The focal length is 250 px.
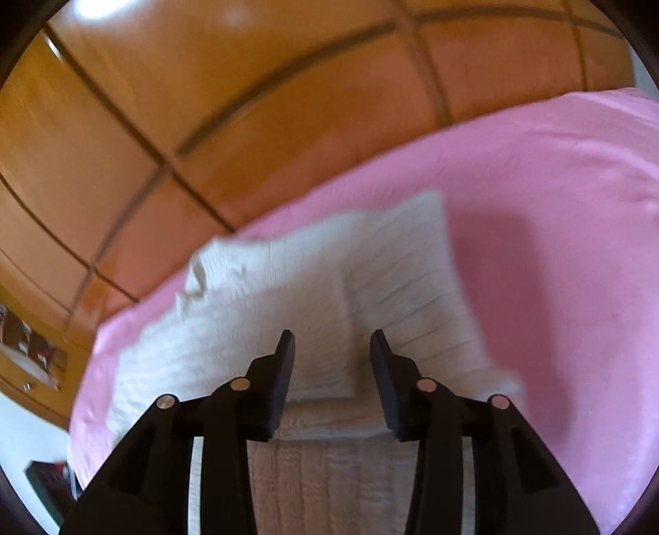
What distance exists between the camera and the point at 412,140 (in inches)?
11.76

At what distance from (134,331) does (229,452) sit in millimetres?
523

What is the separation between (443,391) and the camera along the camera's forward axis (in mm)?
72

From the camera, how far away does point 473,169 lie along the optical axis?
195mm

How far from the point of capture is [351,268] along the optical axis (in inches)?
6.71

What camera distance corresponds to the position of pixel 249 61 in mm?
206

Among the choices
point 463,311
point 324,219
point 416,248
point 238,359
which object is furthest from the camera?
point 324,219

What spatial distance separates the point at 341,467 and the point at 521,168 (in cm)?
26.1

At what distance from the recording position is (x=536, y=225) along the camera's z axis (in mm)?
132

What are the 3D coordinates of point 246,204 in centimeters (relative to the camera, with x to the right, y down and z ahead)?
(-12.4, -10.0, 36.3)

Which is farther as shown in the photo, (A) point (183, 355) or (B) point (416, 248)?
(A) point (183, 355)

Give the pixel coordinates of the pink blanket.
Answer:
(556,247)

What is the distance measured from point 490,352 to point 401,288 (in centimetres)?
6.4

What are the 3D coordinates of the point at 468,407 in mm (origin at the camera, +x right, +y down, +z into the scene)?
(48, 47, 67)

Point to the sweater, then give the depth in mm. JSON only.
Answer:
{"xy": [288, 305], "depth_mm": 184}

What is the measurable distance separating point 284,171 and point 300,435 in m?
0.313

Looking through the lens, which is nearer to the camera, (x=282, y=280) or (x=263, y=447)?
(x=263, y=447)

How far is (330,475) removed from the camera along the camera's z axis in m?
0.094

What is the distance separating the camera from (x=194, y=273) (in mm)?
288
